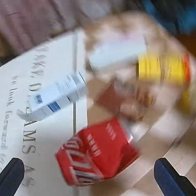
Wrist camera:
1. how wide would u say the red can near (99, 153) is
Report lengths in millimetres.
around 92 mm
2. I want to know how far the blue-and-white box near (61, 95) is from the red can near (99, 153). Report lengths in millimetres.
around 124 mm
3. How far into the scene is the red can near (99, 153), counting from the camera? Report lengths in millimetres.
around 185 mm
